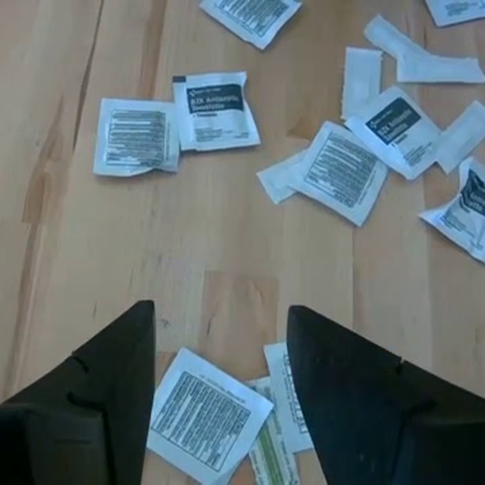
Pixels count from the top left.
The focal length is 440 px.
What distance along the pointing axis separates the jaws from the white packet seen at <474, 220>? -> 160 millimetres
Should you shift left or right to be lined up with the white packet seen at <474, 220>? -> Right
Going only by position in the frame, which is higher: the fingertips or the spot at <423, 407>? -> The fingertips
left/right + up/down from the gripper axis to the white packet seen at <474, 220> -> 166 millimetres to the right / 20 millimetres down
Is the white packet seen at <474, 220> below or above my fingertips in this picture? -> Above
